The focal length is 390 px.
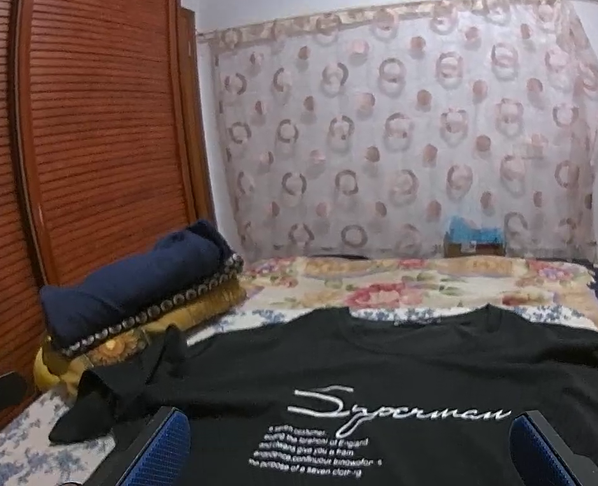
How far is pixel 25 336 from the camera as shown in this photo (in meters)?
0.829

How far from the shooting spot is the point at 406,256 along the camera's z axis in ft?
7.353

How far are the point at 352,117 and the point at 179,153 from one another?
109.9 centimetres

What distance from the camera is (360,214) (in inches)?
89.85

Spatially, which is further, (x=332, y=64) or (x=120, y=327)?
(x=332, y=64)

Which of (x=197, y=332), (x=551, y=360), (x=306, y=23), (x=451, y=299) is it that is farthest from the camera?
(x=306, y=23)

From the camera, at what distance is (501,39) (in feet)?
5.742

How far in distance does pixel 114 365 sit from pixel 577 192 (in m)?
2.247

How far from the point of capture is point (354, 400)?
0.335 meters

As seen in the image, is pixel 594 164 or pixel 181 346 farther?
pixel 594 164

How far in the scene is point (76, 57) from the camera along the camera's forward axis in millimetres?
952

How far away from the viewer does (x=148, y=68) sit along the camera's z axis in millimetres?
1263

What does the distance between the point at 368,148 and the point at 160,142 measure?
123.0 centimetres

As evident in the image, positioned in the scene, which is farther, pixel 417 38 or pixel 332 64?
pixel 332 64

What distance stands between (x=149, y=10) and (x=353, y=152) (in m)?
1.377

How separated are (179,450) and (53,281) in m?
1.011

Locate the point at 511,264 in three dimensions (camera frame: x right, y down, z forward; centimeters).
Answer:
(81.9, 6.6, 136.3)

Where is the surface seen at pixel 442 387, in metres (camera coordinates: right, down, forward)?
(0.133, 0.133, 0.329)

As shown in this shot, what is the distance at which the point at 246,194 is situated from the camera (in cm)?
250.9

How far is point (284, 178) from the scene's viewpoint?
7.847 ft

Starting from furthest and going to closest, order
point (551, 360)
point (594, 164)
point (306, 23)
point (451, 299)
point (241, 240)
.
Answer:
point (241, 240), point (306, 23), point (594, 164), point (451, 299), point (551, 360)

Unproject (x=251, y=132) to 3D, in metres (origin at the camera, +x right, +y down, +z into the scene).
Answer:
(-0.308, -0.697, 2.390)

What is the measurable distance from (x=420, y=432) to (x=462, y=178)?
200.4 centimetres
